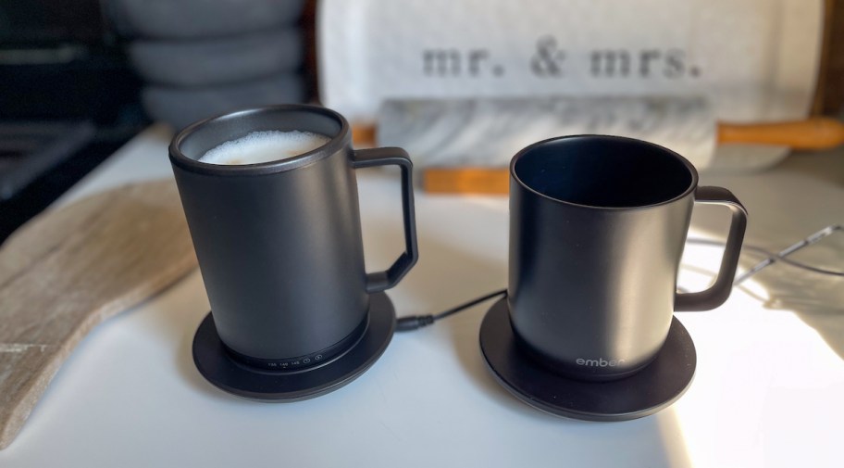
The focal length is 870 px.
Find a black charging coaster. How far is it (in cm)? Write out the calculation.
Pixel: (586, 392)
Opposite edges: (486, 360), (686, 388)
Span in pixels = √((686 - 486)² + (388 - 360)²) = 202 px
Physical span ≈ 9.6 cm
Distance = focal length · physical span / span in pixels = 870 · 9.6 / 202 = 41.3 cm
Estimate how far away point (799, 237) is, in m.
0.54
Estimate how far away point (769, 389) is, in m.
0.43
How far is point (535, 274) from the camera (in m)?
0.41
